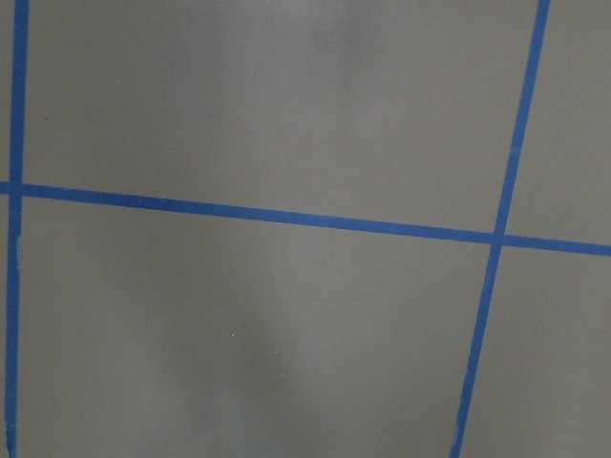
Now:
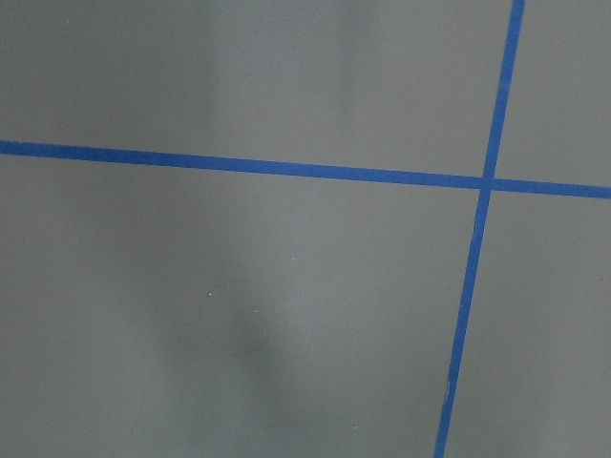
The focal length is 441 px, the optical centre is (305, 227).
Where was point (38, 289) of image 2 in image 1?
[71, 325]
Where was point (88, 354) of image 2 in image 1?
[114, 388]
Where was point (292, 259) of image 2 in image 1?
[311, 303]
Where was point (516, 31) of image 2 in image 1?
[527, 100]
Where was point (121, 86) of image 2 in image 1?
[162, 140]
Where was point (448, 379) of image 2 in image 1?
[456, 423]
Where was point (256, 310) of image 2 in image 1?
[275, 351]
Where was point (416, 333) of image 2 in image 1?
[427, 378]
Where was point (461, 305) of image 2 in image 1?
[471, 353]
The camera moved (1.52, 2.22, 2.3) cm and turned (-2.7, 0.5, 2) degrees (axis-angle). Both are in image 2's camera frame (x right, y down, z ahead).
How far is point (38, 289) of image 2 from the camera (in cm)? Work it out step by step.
In image 1: (71, 325)
Lens distortion: small
Corrected for the turn = (71, 325) rotated by (2.7, -0.5, -2) degrees = (72, 312)
Parallax in x = 72 - 38 = 34 px
Pixels from centre = 72 - 305 = -233 px
Depth = (focal length · move right - pixels from centre · move ahead) / parallax = (441 · 1.52 - (-233) · 2.3) / 34 = (670.32 - (-535.9)) / 34 = 1206.22 / 34 = 35.5 cm
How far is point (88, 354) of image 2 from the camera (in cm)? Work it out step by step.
In image 1: (114, 388)
Lens distortion: small
Corrected for the turn = (114, 388) rotated by (2.7, -0.5, -2) degrees = (118, 372)
Parallax in x = 118 - 88 = 30 px
Pixels from centre = 118 - 305 = -187 px
Depth = (focal length · move right - pixels from centre · move ahead) / parallax = (441 · 1.52 - (-187) · 2.3) / 30 = (670.32 - (-430.1)) / 30 = 1100.42 / 30 = 36.7 cm
